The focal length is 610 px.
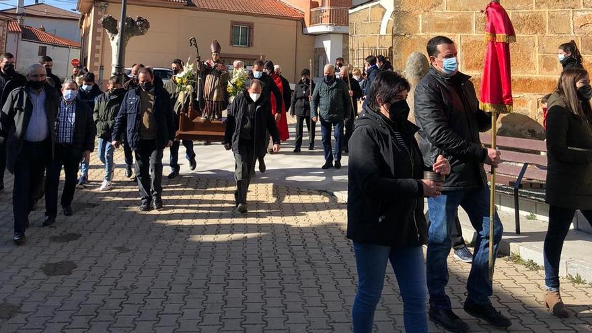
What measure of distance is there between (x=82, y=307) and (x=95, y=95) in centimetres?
674

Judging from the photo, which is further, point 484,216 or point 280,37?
point 280,37

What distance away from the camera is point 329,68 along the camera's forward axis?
461 inches

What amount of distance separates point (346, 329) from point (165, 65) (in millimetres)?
34079

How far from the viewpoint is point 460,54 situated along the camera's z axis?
8.73 metres

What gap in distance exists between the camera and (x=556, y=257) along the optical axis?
4.82 metres

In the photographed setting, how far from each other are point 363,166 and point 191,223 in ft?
15.8

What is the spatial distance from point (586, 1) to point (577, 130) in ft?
14.0

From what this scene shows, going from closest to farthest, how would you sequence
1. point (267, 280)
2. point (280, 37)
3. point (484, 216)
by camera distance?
point (484, 216) → point (267, 280) → point (280, 37)

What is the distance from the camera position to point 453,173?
439 centimetres

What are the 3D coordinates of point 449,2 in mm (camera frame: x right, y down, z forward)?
(2169, -2326, 8680)

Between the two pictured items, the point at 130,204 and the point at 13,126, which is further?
the point at 130,204

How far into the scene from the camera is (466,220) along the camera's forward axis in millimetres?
7250

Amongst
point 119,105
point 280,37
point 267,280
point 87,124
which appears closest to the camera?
point 267,280

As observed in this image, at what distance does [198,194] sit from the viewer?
9.68 meters

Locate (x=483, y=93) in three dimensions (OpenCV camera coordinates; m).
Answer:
(1.48, -0.58, 4.84)

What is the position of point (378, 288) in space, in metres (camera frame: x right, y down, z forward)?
(0.49, 0.73, 3.64)

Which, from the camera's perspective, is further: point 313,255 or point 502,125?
point 502,125

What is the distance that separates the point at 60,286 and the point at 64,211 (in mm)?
3060

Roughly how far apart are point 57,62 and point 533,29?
5704 cm

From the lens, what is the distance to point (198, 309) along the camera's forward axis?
4852 mm

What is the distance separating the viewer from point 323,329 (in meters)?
4.45

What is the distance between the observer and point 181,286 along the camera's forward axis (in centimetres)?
541
